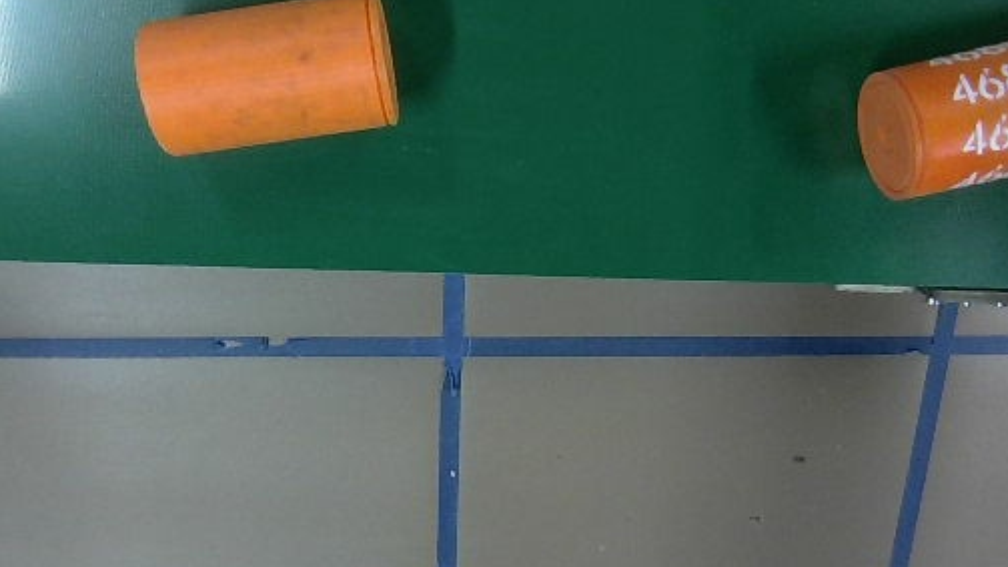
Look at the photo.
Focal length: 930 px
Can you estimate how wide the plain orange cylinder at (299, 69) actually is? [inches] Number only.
1.7
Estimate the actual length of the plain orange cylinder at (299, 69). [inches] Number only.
3.2
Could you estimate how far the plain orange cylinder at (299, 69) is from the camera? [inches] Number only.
11.7
